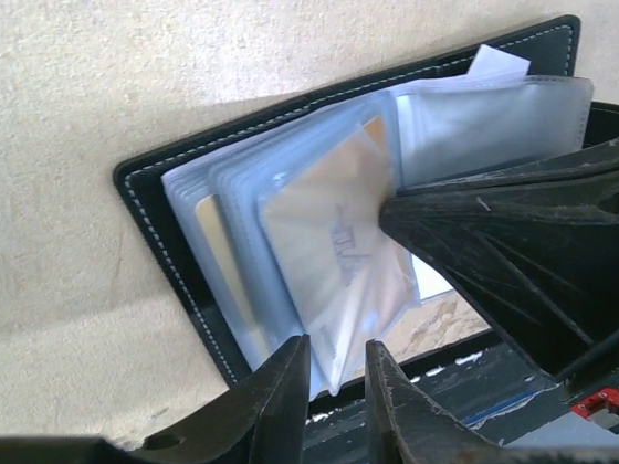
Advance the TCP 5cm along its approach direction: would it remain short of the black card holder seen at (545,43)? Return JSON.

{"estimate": true}

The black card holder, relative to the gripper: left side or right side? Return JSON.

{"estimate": "right"}

